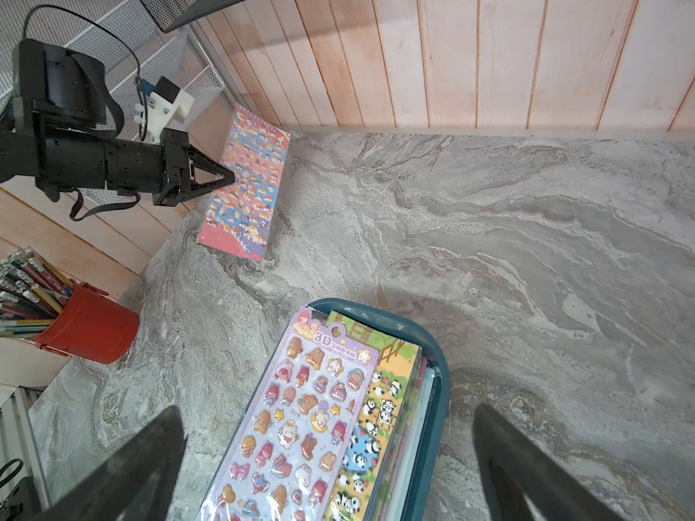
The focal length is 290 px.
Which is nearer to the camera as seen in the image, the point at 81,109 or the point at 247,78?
the point at 81,109

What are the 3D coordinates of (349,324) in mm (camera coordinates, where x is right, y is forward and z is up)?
(1, 286, -58)

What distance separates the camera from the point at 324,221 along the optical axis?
1.558 ft

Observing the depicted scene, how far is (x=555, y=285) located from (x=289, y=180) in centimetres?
45.2

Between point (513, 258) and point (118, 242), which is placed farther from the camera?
point (118, 242)

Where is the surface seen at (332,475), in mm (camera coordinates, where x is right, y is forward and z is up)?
(-13, 239, -163)

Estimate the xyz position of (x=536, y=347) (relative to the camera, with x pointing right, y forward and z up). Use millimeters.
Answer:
(174, 282, -75)

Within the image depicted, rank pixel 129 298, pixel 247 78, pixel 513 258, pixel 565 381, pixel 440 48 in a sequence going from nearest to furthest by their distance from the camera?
pixel 565 381 → pixel 513 258 → pixel 440 48 → pixel 129 298 → pixel 247 78

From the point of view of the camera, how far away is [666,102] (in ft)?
1.155

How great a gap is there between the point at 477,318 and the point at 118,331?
0.552 m

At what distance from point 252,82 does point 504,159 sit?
57.9 cm

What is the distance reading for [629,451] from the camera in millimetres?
229

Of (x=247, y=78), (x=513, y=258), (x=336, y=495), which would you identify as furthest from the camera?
(x=247, y=78)

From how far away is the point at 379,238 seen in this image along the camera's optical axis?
0.415 m

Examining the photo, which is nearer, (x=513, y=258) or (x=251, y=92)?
(x=513, y=258)

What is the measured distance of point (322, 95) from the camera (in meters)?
0.594

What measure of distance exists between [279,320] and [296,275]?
6.8 centimetres

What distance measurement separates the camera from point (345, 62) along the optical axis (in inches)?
20.17

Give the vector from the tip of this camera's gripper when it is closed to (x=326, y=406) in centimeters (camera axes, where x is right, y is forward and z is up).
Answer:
(-1.4, 16.7, -7.2)

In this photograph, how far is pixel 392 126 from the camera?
0.570m

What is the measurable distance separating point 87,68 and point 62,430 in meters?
0.509

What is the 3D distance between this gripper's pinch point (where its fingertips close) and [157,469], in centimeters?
4.9

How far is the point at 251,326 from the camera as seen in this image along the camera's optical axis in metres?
0.417

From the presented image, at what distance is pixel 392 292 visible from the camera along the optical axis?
364 mm

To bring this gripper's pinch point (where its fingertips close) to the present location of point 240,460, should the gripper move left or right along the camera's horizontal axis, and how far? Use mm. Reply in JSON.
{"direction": "left", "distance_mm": 87}

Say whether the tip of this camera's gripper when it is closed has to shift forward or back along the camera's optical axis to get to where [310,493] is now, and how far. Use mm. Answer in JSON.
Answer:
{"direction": "forward", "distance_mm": 141}

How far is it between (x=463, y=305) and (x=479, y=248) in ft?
0.234
